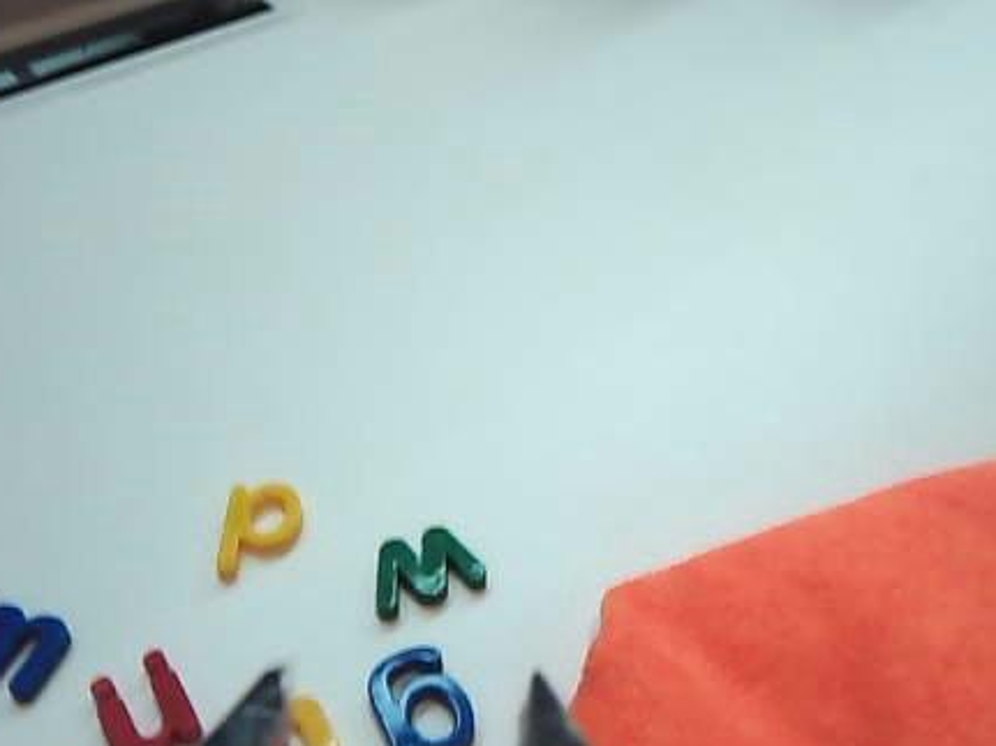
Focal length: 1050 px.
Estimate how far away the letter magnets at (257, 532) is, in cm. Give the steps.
Real size ~ 2.3 cm
Edge pixels: (223, 532), (301, 532)
Size in pixels = 301 - 223 = 78 px
Distance from the camera = focal length * real size / size in pixels = 1050 * 2.3 / 78 = 31.0 cm
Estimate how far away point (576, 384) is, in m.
0.36
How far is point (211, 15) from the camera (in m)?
0.61
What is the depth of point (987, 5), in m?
0.60
